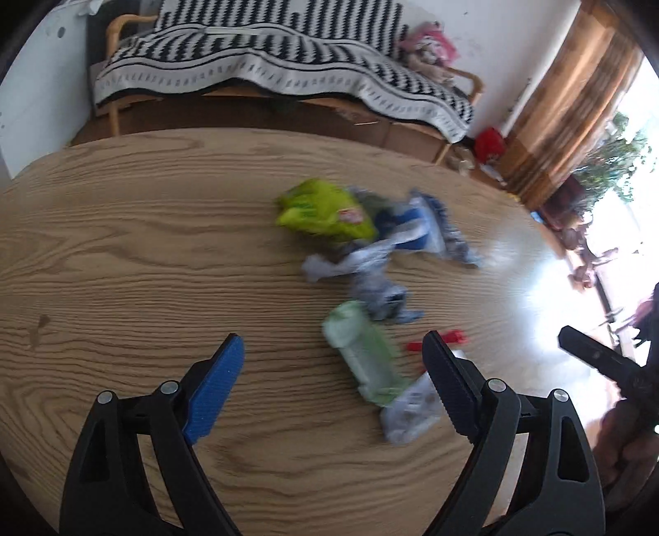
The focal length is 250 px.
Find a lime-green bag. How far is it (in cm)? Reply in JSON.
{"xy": [325, 212], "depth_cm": 19.4}
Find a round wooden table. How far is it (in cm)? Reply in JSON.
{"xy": [124, 248], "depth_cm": 17.0}
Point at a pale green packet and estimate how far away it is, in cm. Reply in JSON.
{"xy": [363, 351], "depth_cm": 16.8}
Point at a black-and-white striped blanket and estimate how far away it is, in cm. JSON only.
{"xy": [268, 74], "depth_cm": 65.7}
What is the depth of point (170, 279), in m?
0.17
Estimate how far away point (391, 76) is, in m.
0.76
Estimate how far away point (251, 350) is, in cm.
16.8
